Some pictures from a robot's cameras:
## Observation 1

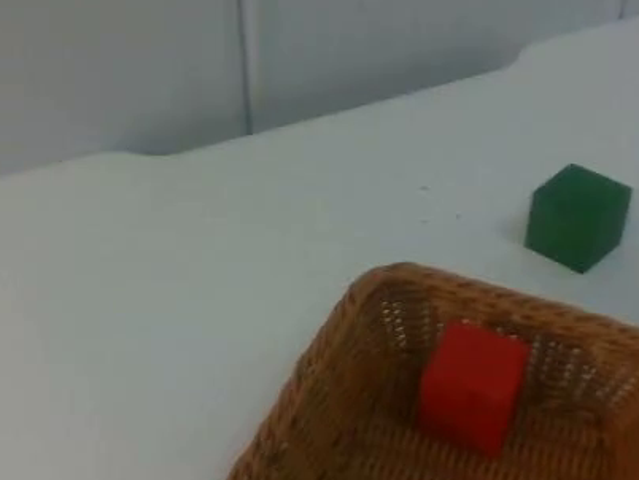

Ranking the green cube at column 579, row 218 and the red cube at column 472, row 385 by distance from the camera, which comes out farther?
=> The green cube
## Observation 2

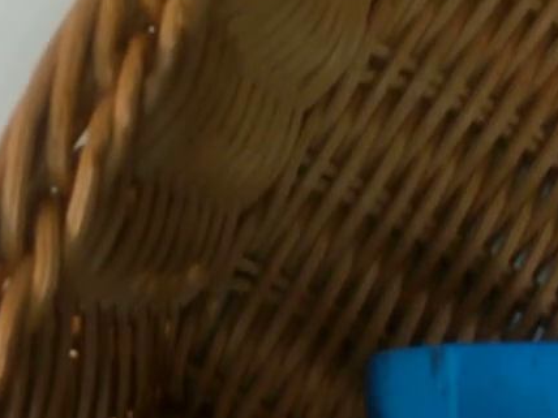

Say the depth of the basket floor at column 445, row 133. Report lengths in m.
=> 0.158 m
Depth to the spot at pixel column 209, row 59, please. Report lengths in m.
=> 0.110 m
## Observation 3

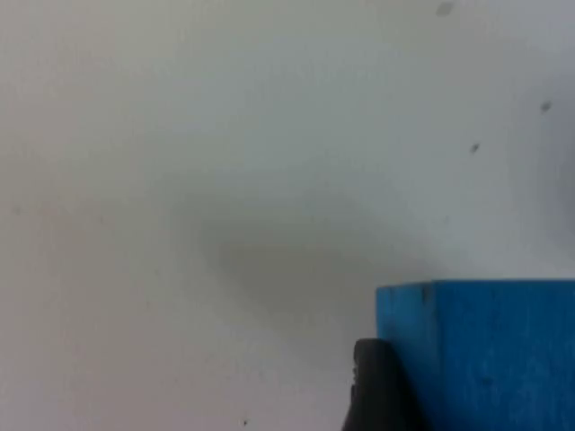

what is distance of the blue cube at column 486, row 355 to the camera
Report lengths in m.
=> 0.088 m
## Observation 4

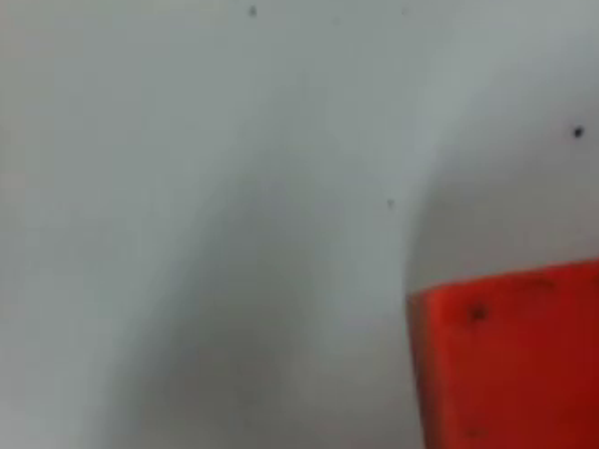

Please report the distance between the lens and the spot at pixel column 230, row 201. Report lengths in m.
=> 0.152 m
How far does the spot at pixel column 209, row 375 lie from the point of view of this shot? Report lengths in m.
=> 0.149 m
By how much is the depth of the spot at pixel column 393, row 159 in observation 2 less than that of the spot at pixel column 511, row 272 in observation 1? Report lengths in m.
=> 0.547 m
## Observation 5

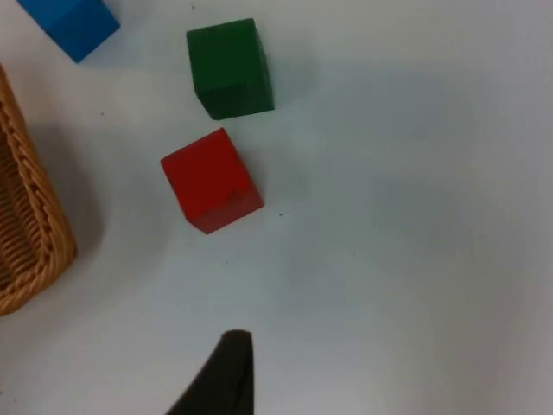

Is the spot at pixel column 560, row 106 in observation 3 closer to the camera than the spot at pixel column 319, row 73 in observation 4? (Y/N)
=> N
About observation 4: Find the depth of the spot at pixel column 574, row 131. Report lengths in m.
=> 0.151 m
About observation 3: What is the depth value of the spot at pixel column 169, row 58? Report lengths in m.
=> 0.170 m
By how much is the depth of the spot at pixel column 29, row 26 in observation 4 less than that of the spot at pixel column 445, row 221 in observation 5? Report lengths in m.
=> 0.217 m
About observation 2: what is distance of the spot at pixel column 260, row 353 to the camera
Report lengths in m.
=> 0.152 m
